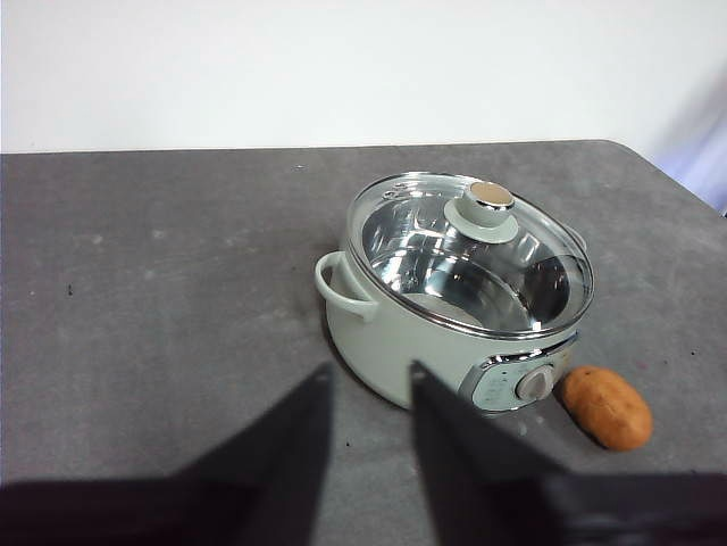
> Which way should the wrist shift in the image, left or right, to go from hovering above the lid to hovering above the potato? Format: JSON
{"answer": "right"}
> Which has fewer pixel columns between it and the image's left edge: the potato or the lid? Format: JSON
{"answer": "the lid"}
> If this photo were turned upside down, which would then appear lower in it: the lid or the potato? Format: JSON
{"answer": "the lid"}
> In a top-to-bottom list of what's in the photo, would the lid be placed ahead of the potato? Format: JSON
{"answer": "yes"}
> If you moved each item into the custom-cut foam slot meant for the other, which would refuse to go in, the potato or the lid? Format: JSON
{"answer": "the lid"}
